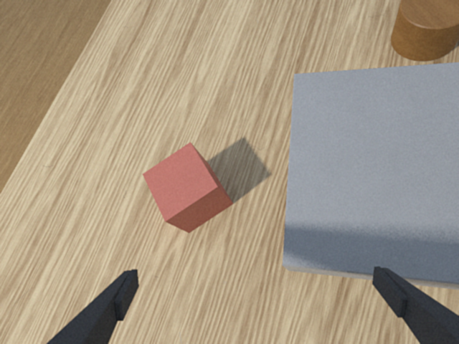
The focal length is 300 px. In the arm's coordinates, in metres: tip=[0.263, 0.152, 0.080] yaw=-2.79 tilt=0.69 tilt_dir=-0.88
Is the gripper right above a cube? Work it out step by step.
Cube: pixel (186, 189)
Going straight down, the gripper lands at: (279, 283)
Offset right in the picture ≈ -0.046 m
Offset up in the picture ≈ 0.051 m
Picture right, in the arm's axes = (cos(yaw), sin(yaw)) = (cos(-2.79), sin(-2.79)) = (-0.939, -0.344)
Picture up, in the arm's axes = (-sin(yaw), cos(yaw)) = (0.344, -0.939)
Move = offset right * picture right + offset up * picture up = -0.046 * (-0.939, -0.344) + 0.051 * (0.344, -0.939) = (0.061, -0.032) m
New position = tip + move = (0.263, 0.152) + (0.061, -0.032) = (0.324, 0.120) m
Length of the move = sqrt(0.061^2 + (-0.032)^2) = 0.069 m
Lined up (within 0.02 m)? 0.069 >= 0.02, so no
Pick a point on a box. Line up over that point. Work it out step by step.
Box: pixel (375, 174)
Going straight down, the gripper lands at: (279, 283)
Offset right in the picture ≈ 0.056 m
Offset up in the picture ≈ 0.049 m
Picture right, in the arm's axes = (cos(yaw), sin(yaw)) = (cos(-2.79), sin(-2.79)) = (-0.939, -0.344)
Picture up, in the arm's axes = (-sin(yaw), cos(yaw)) = (0.344, -0.939)
Move = offset right * picture right + offset up * picture up = 0.056 * (-0.939, -0.344) + 0.049 * (0.344, -0.939) = (-0.036, -0.065) m
New position = tip + move = (0.263, 0.152) + (-0.036, -0.065) = (0.227, 0.087) m
Length of the move = sqrt((-0.036)^2 + (-0.065)^2) = 0.074 m
Lined up already (within 0.02 m)? 0.074 >= 0.02, so no
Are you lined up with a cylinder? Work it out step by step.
Cylinder: pixel (426, 29)
Going straight down, the gripper lands at: (279, 283)
Offset right in the picture ≈ 0.102 m
Offset up in the picture ≈ 0.142 m
Picture right, in the arm's axes = (cos(yaw), sin(yaw)) = (cos(-2.79), sin(-2.79)) = (-0.939, -0.344)
Picture up, in the arm's axes = (-sin(yaw), cos(yaw)) = (0.344, -0.939)
Move = offset right * picture right + offset up * picture up = 0.102 * (-0.939, -0.344) + 0.142 * (0.344, -0.939) = (-0.047, -0.168) m
New position = tip + move = (0.263, 0.152) + (-0.047, -0.168) = (0.216, -0.016) m
Length of the move = sqrt((-0.047)^2 + (-0.168)^2) = 0.174 m
Lined up (within 0.02 m)? 0.174 >= 0.02, so no
